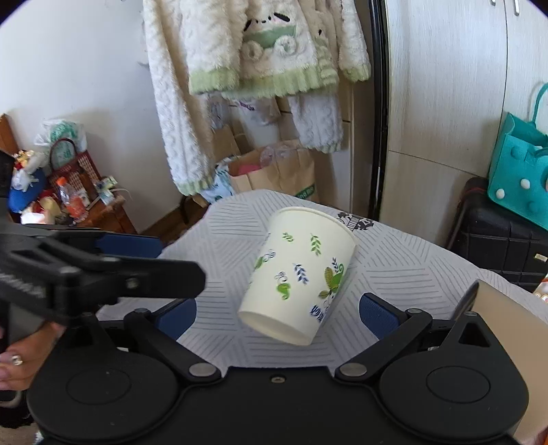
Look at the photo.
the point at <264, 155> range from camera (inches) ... 36
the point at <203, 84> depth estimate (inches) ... 16
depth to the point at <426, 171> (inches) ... 27
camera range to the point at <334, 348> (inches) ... 7
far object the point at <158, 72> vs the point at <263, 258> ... point at <158, 72>
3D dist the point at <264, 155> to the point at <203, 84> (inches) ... 20
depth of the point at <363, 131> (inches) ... 37
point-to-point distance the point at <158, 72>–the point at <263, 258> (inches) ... 26
